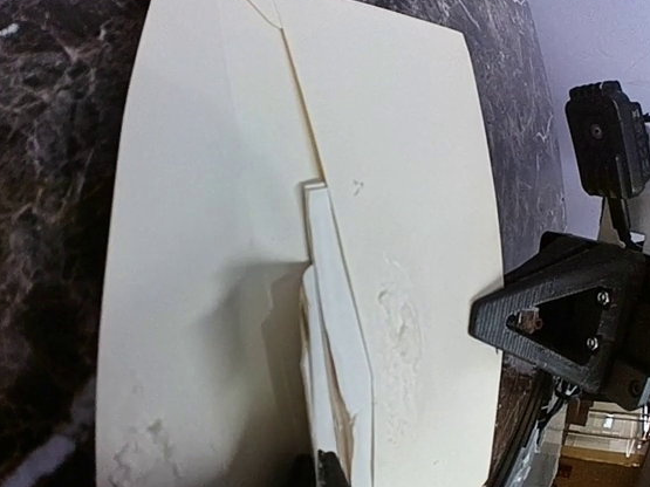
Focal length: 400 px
The vector from the surface at 321,391 to the surface at 285,101 has a length of 3 inches.
When the surface at 321,391 and the surface at 414,262 are compared by camera distance, the farther is the surface at 414,262.
The distance from the surface at 127,370 to the surface at 414,262 is 4 inches.
Looking through the camera, the surface at 285,101 is about 4 inches away.
Measured in 3D, the distance from the surface at 562,308 to the surface at 440,265 is 3 inches.
Along the camera's viewing axis, the surface at 562,308 is 7 inches out.
In the comparison between the surface at 549,398 and the surface at 127,370, the closer to the camera is the surface at 127,370.
